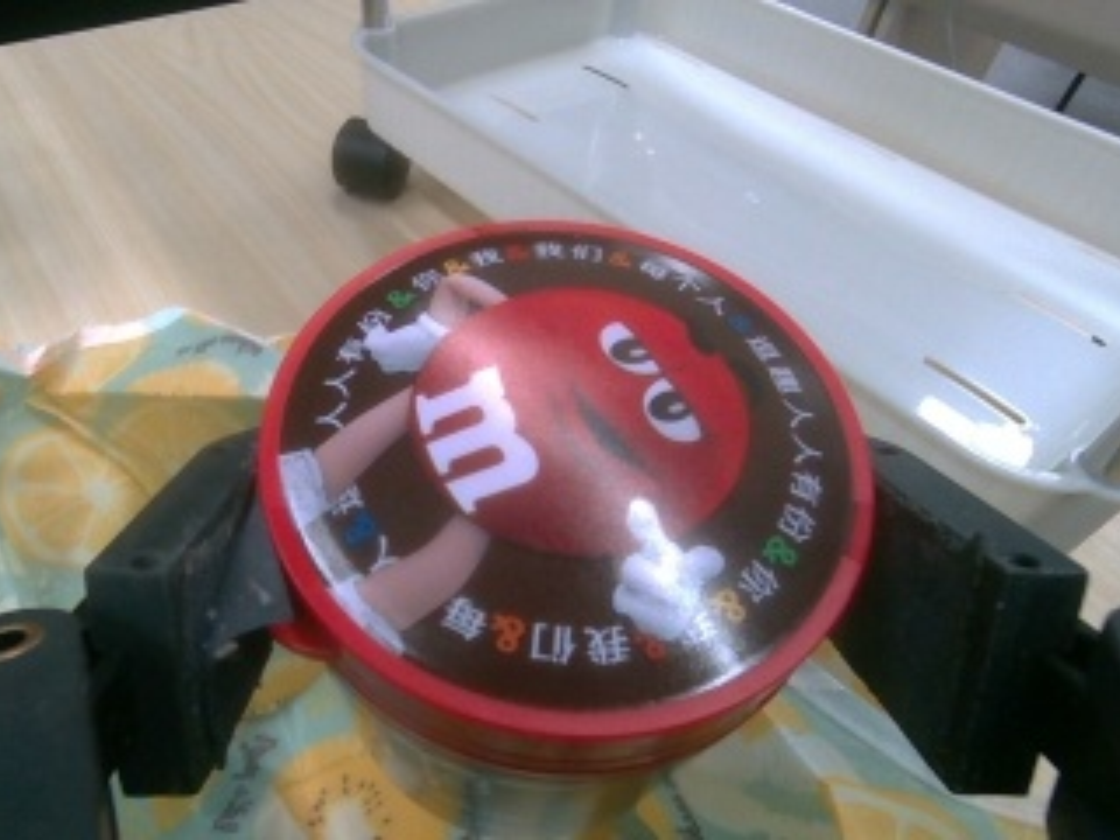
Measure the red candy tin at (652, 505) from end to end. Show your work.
True size: about 6.2 cm
Opposite edges: (264, 505), (869, 505)
Size in the image = 869 - 264 = 605 px
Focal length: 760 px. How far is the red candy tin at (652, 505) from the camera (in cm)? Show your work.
Distance from the camera = focal length * true size / size in the image = 760 * 6.2 / 605 = 7.8 cm
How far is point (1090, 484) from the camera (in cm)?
17.6
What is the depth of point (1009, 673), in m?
0.069
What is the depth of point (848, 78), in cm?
36.3
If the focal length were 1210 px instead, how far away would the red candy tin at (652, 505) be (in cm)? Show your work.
Distance from the camera = focal length * true size / size in the image = 1210 * 6.2 / 605 = 12.4 cm
